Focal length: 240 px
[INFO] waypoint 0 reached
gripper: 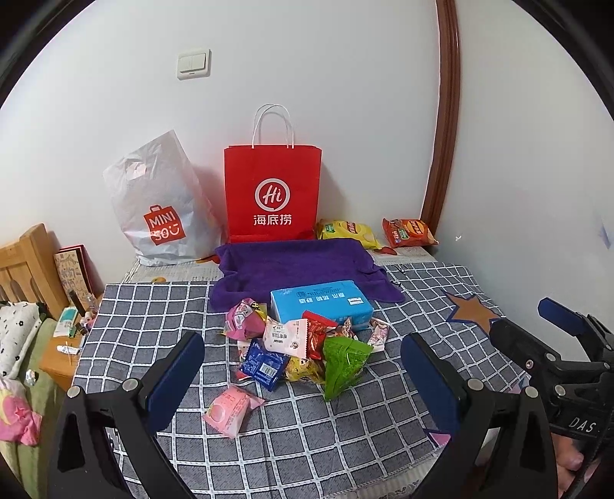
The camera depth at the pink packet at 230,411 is 23.7 cm.
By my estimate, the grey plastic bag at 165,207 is 45.3 cm from the camera.
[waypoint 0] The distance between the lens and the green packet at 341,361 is 27.6 cm.
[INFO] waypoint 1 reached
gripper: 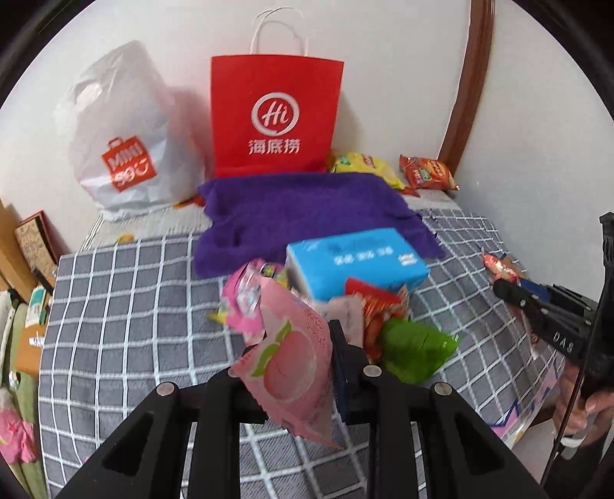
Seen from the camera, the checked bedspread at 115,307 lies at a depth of 23.1 cm.
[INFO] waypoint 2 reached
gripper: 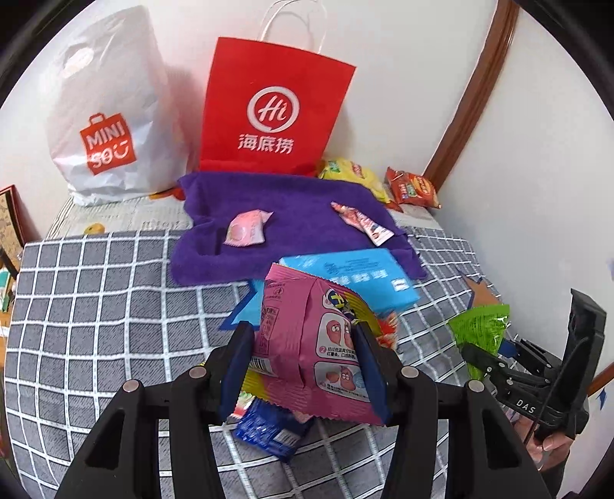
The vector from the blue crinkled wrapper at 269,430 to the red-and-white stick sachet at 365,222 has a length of 34.8 cm.
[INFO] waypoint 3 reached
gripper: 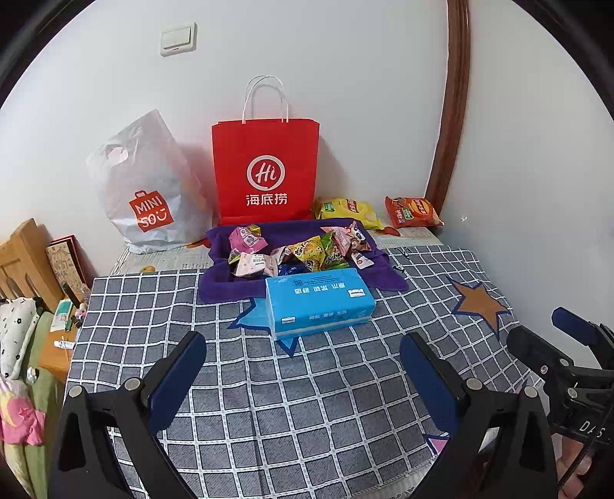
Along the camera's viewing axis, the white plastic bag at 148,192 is 39.5 cm out.
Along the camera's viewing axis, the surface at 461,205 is 63.2 cm out.
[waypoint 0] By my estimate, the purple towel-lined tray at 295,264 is 56.6 cm from the camera.
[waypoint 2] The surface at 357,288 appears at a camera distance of 23.9 cm.
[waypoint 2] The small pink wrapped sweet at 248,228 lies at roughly 30.3 cm from the camera.
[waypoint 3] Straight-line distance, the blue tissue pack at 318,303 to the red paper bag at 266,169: 32.3 cm.
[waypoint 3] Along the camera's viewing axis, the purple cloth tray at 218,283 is 37.3 cm out.
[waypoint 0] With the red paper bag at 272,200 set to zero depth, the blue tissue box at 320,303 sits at -18.2 cm.
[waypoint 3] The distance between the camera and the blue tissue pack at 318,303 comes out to 33.1 cm.
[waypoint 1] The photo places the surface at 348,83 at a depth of 42.0 cm.
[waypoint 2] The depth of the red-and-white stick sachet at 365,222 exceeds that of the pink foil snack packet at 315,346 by 29.9 cm.
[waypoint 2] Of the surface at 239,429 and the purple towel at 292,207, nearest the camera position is the surface at 239,429.
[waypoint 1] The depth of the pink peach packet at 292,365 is 7.7 cm.
